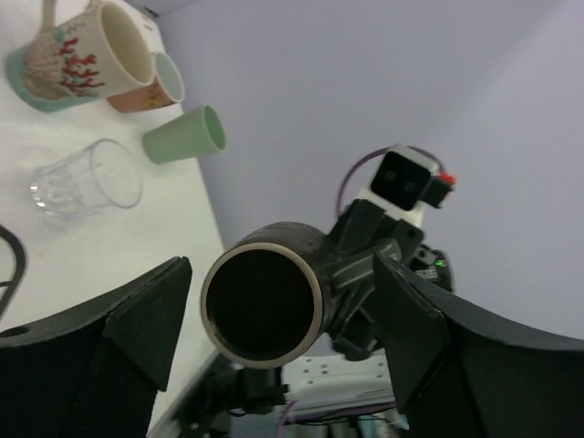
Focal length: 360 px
As far as I can tell, pixel 343,192 is 83cm from the camera.
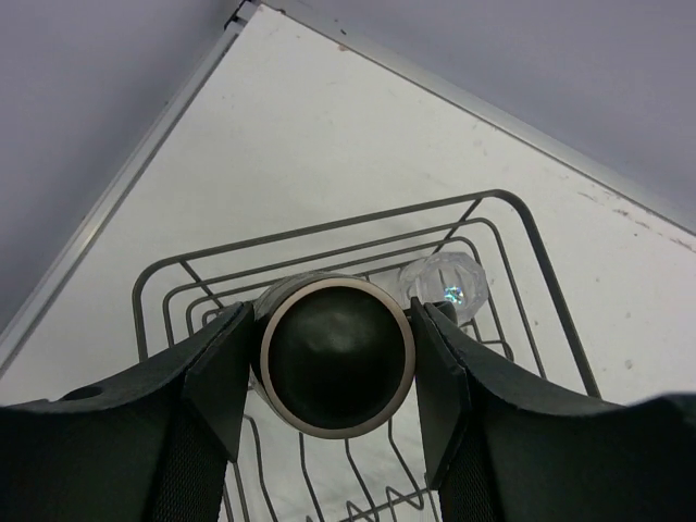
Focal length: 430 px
As far as I can tell, pixel 657,230 is 43cm from the camera.
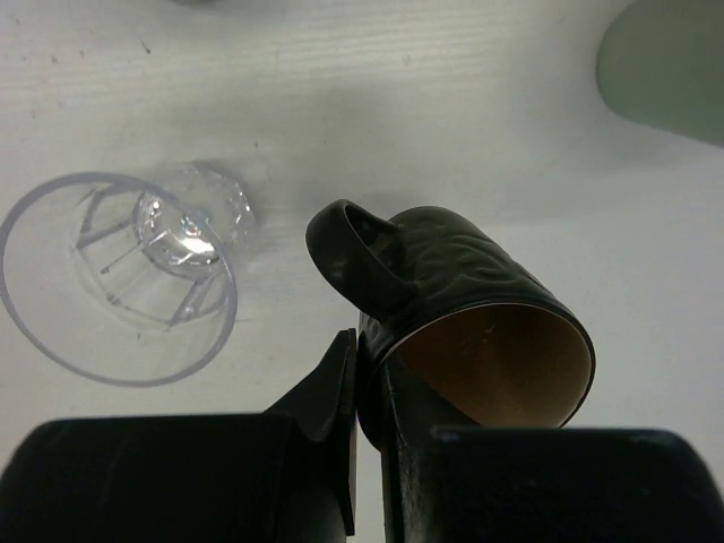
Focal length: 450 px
As far as I can tell, pixel 352,57 is 21cm from the camera.
